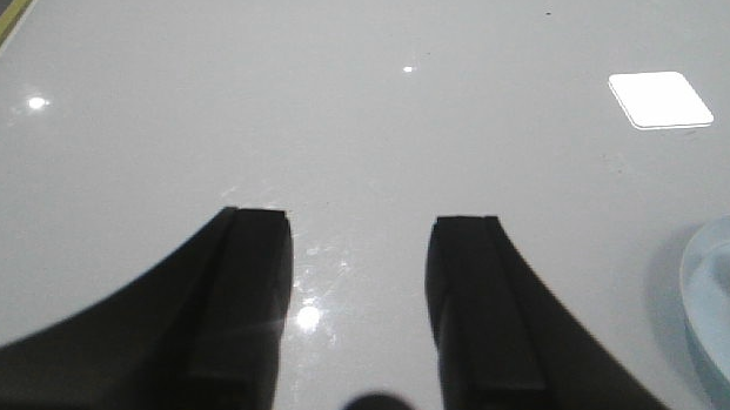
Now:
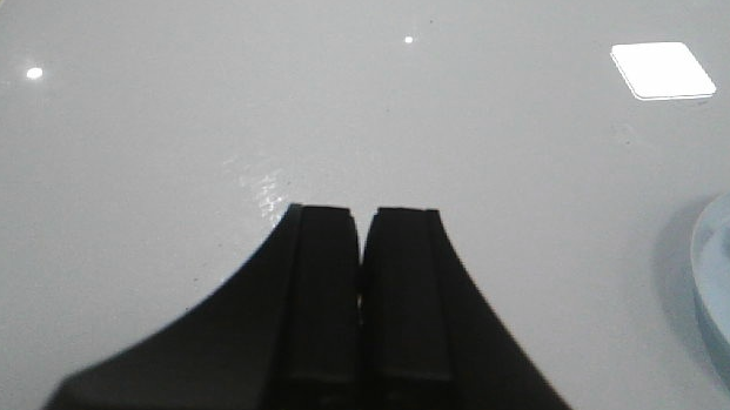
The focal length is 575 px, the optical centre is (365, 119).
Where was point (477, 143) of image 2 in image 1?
[473, 171]
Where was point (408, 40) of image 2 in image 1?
[407, 70]
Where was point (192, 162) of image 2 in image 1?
[195, 190]
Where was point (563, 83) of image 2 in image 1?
[557, 113]
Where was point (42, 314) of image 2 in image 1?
hidden
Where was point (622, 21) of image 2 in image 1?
[613, 52]
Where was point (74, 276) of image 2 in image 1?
[80, 302]
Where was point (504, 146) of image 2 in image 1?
[500, 174]
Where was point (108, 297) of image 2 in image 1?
hidden
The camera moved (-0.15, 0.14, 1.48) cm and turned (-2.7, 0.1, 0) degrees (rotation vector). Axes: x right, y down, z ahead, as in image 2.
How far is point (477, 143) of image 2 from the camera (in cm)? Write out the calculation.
Same point in image 1: (473, 171)
Lens distortion: small
Corrected for the turn = (473, 171) rotated by (2.7, -0.1, 0) degrees = (472, 144)
Shift in x = 472 - 477 = -5 px, too small to triangulate
Depth ~ 48.1 cm
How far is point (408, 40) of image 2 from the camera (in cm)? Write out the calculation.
Same point in image 1: (407, 70)
Lens distortion: small
Corrected for the turn = (407, 70) rotated by (2.7, -0.1, 0) degrees = (406, 43)
Shift in y = 43 - 40 = 3 px, too small to triangulate
Depth ~ 58.8 cm
